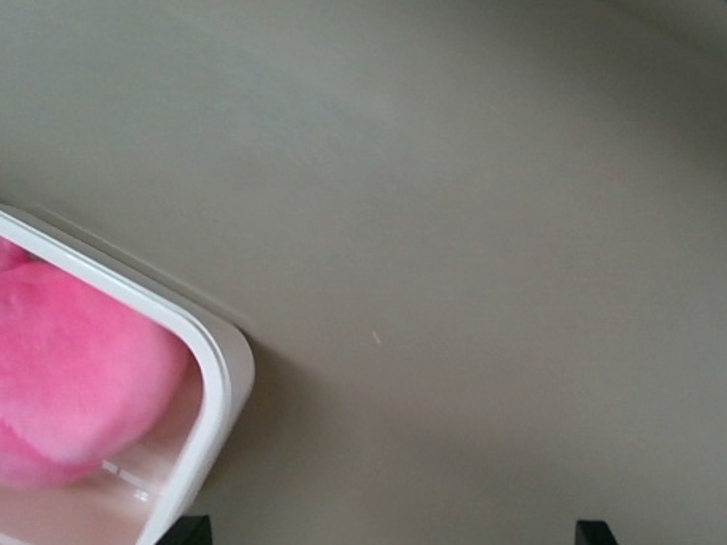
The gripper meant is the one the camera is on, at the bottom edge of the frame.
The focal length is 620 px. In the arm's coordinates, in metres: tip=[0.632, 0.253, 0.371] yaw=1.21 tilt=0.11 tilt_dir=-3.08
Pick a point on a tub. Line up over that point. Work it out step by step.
Tub: pixel (216, 389)
Spot straight below the gripper: (445, 375)
Gap right in the image ≈ -0.138 m
Gap up in the image ≈ 0.010 m, after correcting for the viewing angle (in raw pixels, the point is below the landing spot)
Image right, in the arm's axes = (cos(yaw), sin(yaw)) = (cos(1.21), sin(1.21)) = (0.353, 0.936)
Image up, in the arm's axes = (-sin(yaw), cos(yaw)) = (-0.936, 0.353)
Move = gap right × image right + gap up × image up = -0.138 × (0.353, 0.936) + 0.010 × (-0.936, 0.353) = (-0.058, -0.126) m
Target = tip + move = (0.632, 0.253) + (-0.058, -0.126) = (0.574, 0.127) m
Length of the move = √((-0.058)² + (-0.126)²) = 0.139 m
Lined up to begin with (within 0.02 m)? 0.139 ≥ 0.02, so no
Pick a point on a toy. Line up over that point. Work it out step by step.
Toy: pixel (47, 380)
Spot straight below the gripper: (445, 375)
Gap right in the image ≈ -0.281 m
Gap up in the image ≈ 0.011 m
Image right, in the arm's axes = (cos(yaw), sin(yaw)) = (cos(1.21), sin(1.21)) = (0.353, 0.936)
Image up, in the arm's axes = (-sin(yaw), cos(yaw)) = (-0.936, 0.353)
Move = gap right × image right + gap up × image up = -0.281 × (0.353, 0.936) + 0.011 × (-0.936, 0.353) = (-0.109, -0.259) m
Target = tip + move = (0.632, 0.253) + (-0.109, -0.259) = (0.523, -0.006) m
Length of the move = √((-0.109)² + (-0.259)²) = 0.281 m
Lined up to begin with (within 0.02 m)? 0.281 ≥ 0.02, so no
